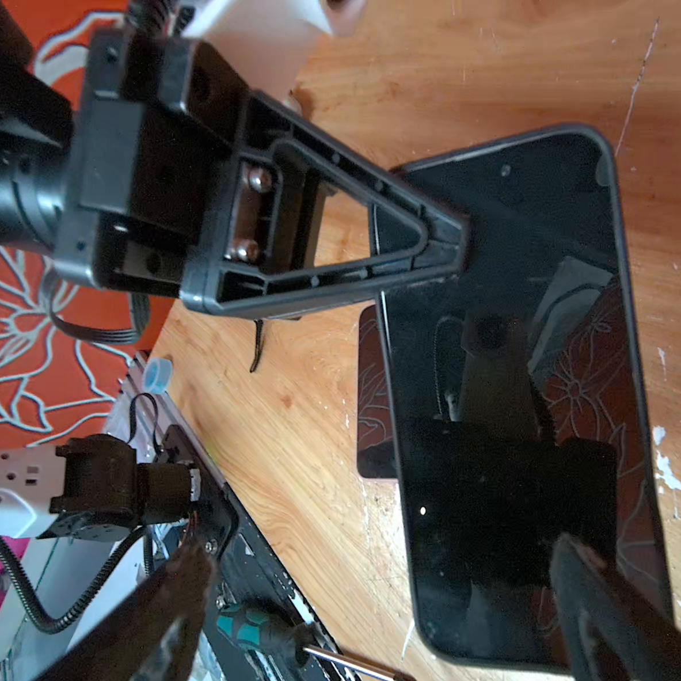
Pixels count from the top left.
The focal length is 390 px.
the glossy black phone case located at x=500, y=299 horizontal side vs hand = right
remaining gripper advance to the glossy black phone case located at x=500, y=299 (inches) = 2
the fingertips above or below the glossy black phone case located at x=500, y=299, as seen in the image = below
